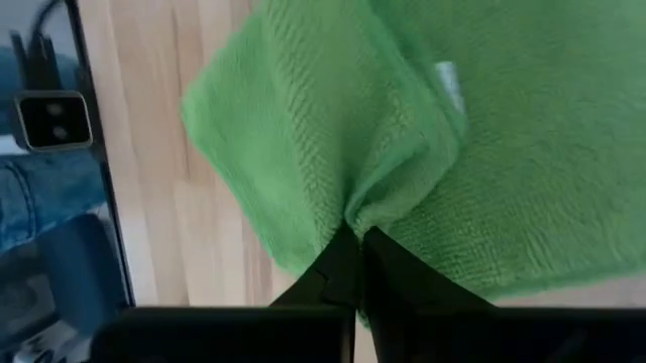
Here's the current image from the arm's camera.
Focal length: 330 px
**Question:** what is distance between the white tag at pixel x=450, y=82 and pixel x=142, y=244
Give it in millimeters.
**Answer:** Around 293 mm

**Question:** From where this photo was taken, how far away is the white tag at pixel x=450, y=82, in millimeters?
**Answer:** Around 126 mm

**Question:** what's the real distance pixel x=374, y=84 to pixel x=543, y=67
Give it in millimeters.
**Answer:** Around 59 mm

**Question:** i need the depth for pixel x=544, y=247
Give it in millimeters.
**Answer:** Around 124 mm

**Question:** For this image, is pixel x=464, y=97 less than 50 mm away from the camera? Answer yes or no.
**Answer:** No

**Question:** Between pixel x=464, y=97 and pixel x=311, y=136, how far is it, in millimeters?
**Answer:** Around 62 mm

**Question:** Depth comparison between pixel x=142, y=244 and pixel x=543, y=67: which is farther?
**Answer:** Pixel x=142, y=244

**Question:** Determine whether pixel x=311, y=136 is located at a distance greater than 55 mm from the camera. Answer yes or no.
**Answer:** Yes

